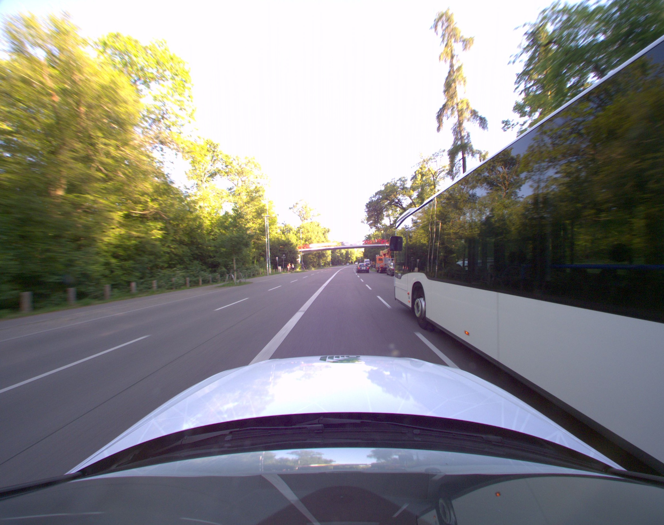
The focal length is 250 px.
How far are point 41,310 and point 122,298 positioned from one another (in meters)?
3.00

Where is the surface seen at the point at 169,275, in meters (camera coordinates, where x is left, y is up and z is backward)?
(12.61, -1.06, -18.70)

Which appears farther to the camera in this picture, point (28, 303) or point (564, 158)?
point (28, 303)

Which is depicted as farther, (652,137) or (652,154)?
(652,154)

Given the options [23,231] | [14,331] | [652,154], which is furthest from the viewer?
[23,231]

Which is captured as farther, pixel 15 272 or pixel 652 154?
pixel 15 272

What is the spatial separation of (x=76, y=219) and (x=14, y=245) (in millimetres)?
4116

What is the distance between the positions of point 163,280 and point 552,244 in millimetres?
20652

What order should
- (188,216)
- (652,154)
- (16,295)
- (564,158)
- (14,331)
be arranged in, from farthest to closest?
(188,216) → (16,295) → (14,331) → (652,154) → (564,158)

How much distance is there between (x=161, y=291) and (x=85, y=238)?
4.75 meters

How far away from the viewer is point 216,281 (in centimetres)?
2319

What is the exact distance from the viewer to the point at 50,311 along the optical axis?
9920mm

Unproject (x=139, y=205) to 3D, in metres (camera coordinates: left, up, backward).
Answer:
(12.78, 3.56, -16.09)

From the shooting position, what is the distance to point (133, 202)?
19.0m

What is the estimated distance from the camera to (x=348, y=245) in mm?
64630

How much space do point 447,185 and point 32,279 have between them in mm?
17452

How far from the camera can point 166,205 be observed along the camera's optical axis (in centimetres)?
1840

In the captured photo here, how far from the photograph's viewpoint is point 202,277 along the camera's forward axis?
2151 centimetres

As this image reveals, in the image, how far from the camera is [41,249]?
31.3 feet

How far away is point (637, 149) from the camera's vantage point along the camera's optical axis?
2688mm

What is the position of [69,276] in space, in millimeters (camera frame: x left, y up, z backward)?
(12165, -713, -11321)

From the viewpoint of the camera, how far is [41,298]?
1106cm

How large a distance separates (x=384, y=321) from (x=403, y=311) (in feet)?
4.70
